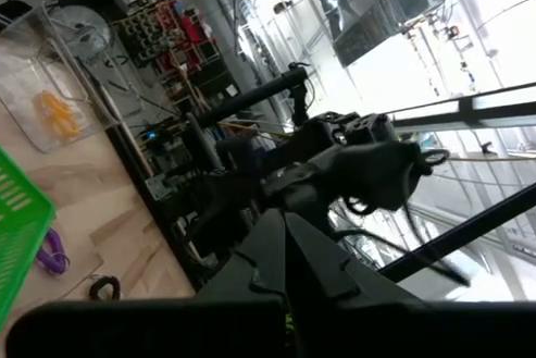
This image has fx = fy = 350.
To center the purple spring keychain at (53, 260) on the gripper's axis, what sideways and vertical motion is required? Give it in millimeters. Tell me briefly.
Go 228 mm to the left and 170 mm down.
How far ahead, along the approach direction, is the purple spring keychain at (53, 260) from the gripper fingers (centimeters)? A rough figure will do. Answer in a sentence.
Moving straight along its axis, the tool tip reaches the level of the purple spring keychain at (53, 260) after 22 cm.
